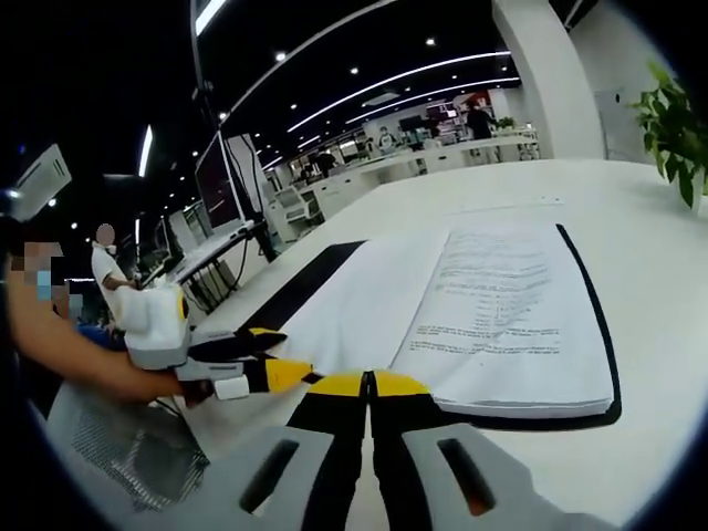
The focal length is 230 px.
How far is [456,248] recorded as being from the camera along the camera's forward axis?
31.1cm

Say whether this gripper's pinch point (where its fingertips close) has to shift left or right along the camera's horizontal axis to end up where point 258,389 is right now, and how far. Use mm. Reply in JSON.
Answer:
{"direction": "left", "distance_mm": 99}

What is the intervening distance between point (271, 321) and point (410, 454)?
334mm

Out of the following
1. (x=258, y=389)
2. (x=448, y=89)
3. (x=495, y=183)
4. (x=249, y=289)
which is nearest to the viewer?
(x=258, y=389)

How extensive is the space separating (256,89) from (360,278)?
401.5cm

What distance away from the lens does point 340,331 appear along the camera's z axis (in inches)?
10.03

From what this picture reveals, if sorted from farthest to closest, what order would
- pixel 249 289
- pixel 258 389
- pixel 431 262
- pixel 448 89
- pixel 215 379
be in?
pixel 448 89 → pixel 249 289 → pixel 431 262 → pixel 258 389 → pixel 215 379

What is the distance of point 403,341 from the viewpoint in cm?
20.5

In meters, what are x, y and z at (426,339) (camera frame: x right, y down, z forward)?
(0.056, 0.060, 0.196)

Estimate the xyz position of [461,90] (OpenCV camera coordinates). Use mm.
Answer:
(2658, -4907, 4474)

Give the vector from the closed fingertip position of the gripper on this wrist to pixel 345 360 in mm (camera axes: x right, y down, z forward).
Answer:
(-21, 22, 86)

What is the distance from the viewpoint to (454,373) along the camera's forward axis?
0.153m

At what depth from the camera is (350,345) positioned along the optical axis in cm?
22.7

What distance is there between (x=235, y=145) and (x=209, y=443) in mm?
5303

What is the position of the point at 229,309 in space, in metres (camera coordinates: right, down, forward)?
(-0.291, 0.082, 0.445)

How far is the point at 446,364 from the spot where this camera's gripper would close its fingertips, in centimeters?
7.2

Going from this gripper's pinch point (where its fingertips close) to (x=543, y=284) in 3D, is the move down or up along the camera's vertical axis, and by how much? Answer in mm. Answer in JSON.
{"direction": "up", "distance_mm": 48}

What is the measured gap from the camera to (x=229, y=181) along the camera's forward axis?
45.1 centimetres

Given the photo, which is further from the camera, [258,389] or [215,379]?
[258,389]

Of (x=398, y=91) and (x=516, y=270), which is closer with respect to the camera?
(x=516, y=270)

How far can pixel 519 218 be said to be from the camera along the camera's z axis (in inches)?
13.52

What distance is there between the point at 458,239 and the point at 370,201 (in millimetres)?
582

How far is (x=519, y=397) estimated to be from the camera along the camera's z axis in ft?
0.364

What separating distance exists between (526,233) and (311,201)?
3.229m

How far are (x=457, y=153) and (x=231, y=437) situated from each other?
245.6 cm

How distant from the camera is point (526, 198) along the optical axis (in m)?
0.407

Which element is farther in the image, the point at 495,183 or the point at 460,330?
the point at 495,183
